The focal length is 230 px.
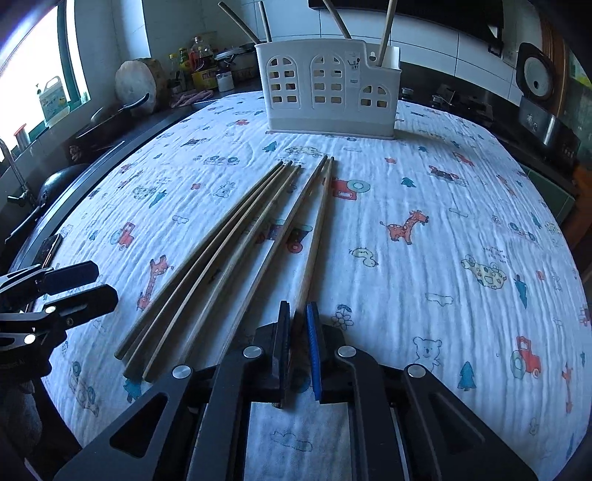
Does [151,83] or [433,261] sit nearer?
[433,261]

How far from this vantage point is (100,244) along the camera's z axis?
0.189 metres

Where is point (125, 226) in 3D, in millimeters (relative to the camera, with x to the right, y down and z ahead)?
(-190, -29, 202)

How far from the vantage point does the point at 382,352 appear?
11.2 centimetres

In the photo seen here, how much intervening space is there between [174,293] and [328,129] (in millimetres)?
281

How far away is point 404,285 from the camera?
5.39 inches

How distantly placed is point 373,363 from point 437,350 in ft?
0.227

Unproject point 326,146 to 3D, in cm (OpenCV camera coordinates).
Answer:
(4.0, -13.3, 26.4)

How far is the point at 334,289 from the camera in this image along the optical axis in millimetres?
140

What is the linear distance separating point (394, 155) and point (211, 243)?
0.767 feet

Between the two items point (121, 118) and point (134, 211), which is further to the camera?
point (121, 118)

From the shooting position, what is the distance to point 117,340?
12.1cm

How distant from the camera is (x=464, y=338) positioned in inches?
4.22

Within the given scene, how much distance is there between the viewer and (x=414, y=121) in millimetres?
341

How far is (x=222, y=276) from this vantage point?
14.6 centimetres

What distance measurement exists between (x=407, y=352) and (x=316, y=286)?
2.74 inches

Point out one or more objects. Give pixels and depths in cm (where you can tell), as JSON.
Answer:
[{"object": "phone", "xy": [51, 248]}, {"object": "pan", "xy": [107, 113]}, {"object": "white utensil holder", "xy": [329, 85], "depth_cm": 23.5}]

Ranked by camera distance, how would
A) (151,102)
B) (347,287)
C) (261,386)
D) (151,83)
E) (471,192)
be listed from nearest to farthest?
(261,386) → (347,287) → (471,192) → (151,83) → (151,102)
